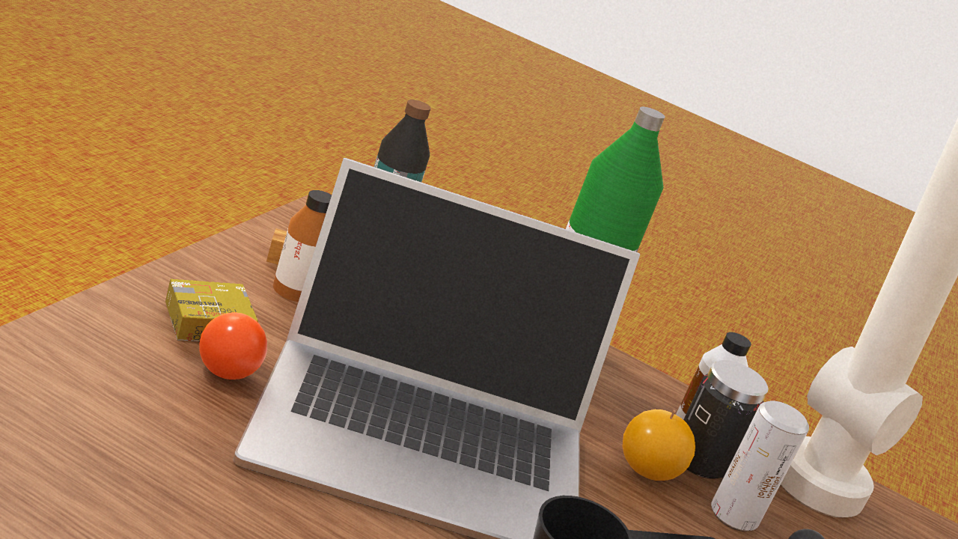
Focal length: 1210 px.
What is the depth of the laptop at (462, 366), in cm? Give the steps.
Actual size ≈ 32.8 cm
Edges: (294, 313), (587, 407)
Size in the image = √((587 − 294)² + (407 − 313)²) = 308 px
Depth = focal length × actual size ÷ size in the image = 1210 × 32.8 ÷ 308 = 128.9 cm
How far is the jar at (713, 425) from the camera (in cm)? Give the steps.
Actual size ≈ 12.8 cm
Edges: (690, 471), (745, 366)
Size in the image = √((745 − 690)² + (471 − 366)²) = 119 px
Depth = focal length × actual size ÷ size in the image = 1210 × 12.8 ÷ 119 = 130.2 cm
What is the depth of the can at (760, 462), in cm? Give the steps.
Actual size ≈ 14.0 cm
Edges: (729, 526), (790, 405)
Size in the image = √((790 − 729)² + (526 − 405)²) = 136 px
Depth = focal length × actual size ÷ size in the image = 1210 × 14.0 ÷ 136 = 124.6 cm
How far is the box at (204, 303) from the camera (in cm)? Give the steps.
Actual size ≈ 8.8 cm
Edges: (169, 315), (246, 291)
Size in the image = √((246 − 169)² + (315 − 291)²) = 81 px
Depth = focal length × actual size ÷ size in the image = 1210 × 8.8 ÷ 81 = 131.5 cm
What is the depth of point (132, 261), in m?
3.03
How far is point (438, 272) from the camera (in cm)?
127.4
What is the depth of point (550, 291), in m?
1.28
